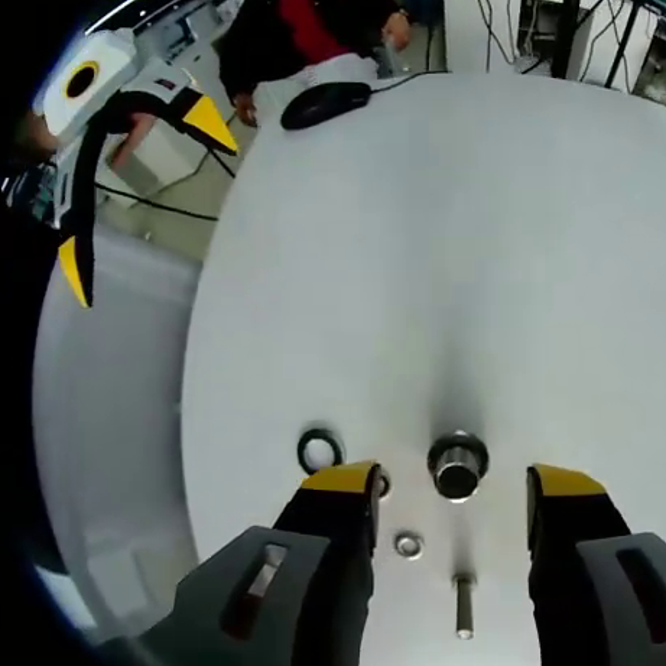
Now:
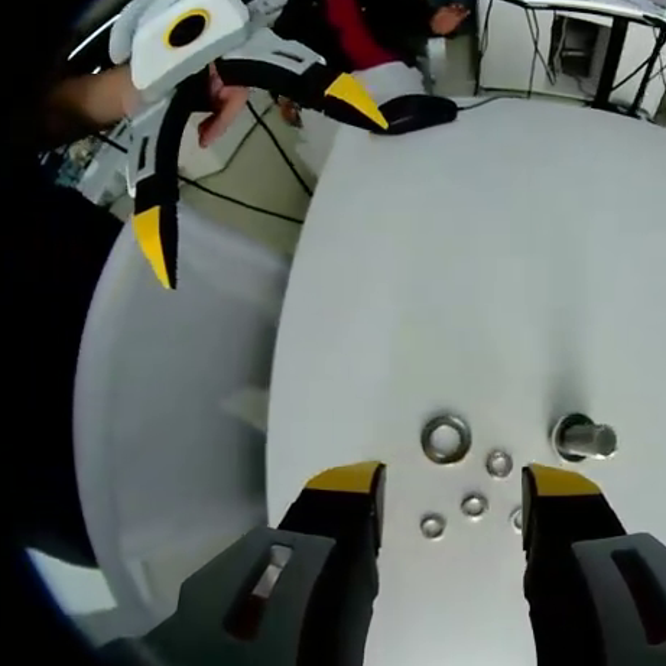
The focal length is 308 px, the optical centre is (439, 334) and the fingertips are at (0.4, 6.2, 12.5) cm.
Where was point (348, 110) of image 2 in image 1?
[200, 133]
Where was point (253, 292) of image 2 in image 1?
[169, 302]
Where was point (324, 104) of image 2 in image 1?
[186, 129]
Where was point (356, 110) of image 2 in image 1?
[204, 133]
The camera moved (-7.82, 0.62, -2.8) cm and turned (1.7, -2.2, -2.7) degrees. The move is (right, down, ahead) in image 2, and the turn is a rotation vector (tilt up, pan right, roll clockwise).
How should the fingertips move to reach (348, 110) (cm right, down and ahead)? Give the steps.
Same point in image 1: (200, 133)
Lens distortion: too large to triangulate
Depth by eye ≈ 14.7 cm
Right of the camera ≈ -5.6 cm
Down from the camera ≈ -13.9 cm
From the fingertips = (right, down, depth) - fingertips = (-5.6, -13.9, 14.7) - (0.4, 6.2, 12.5) = (-6.0, -20.1, 2.2) cm
Between the fingers? no
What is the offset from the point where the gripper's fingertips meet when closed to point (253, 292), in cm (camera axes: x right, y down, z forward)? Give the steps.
Same point in image 1: (169, 302)
Lens distortion: too large to triangulate
Depth by eye ≈ 25.3 cm
Right of the camera ≈ -17.8 cm
Down from the camera ≈ -4.0 cm
From the fingertips = (right, down, depth) - fingertips = (-17.8, -4.0, 25.3) - (0.4, 6.2, 12.5) = (-18.2, -10.2, 12.8) cm
Between the fingers? no
